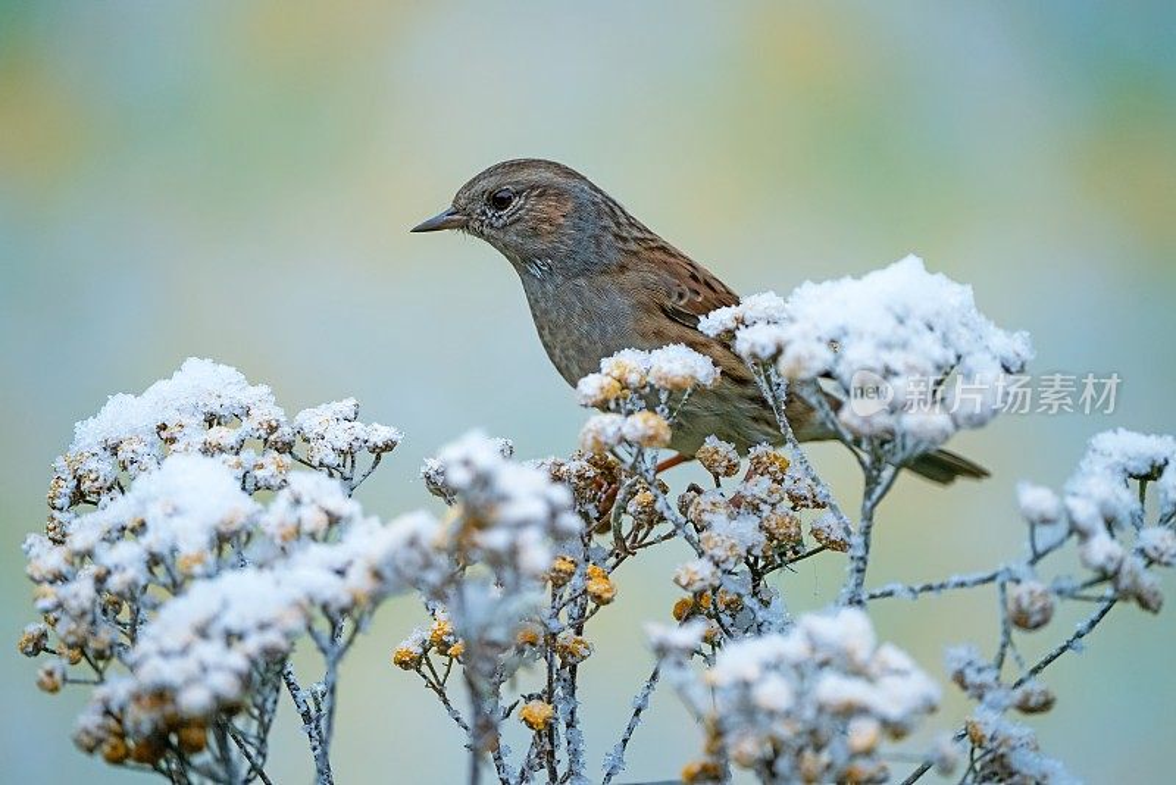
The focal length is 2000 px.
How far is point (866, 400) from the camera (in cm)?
28.1
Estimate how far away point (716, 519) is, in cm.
30.6
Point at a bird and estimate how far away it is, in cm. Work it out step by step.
Location: (626, 300)
Edge pixels: (463, 185), (984, 477)
Size in the image = √((984 - 463)² + (477 - 185)²) = 597 px
Real size ≈ 13.2 cm
Distance = focal length · real size / size in the image = 2000 · 13.2 / 597 = 44.2 cm
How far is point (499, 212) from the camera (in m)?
0.443
